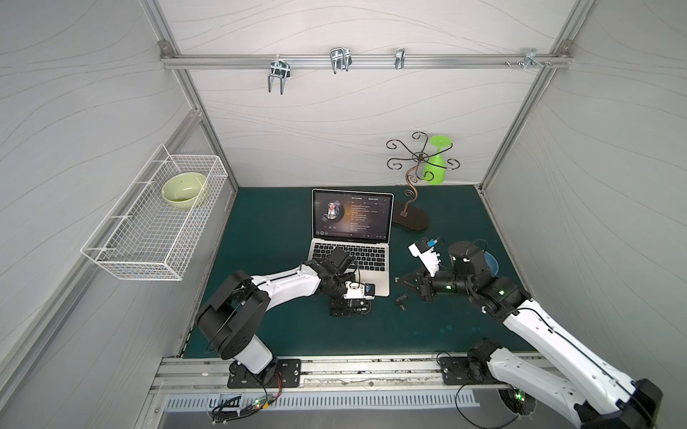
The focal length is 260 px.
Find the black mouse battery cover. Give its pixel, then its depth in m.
(400, 299), 0.895 m
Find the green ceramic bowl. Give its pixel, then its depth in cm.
(181, 190), 74.9 cm
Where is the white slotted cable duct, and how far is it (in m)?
(366, 400), 0.717 m
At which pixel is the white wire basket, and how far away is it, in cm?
(176, 196), 72.0 cm
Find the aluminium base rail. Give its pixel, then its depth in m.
(414, 374), 0.766 m
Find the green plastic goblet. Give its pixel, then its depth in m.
(435, 166), 0.858 m
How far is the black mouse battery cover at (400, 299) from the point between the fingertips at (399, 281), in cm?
21.5
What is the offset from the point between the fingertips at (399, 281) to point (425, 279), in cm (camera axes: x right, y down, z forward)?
4.5, -3.1, -9.5
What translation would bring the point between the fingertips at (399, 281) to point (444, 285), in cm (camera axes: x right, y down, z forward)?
9.0, -1.6, -9.4
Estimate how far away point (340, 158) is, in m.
1.159
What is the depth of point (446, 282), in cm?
61.8
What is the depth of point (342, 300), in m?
0.780
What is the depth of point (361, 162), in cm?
114.8
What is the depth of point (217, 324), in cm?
45.6
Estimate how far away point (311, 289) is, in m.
0.614
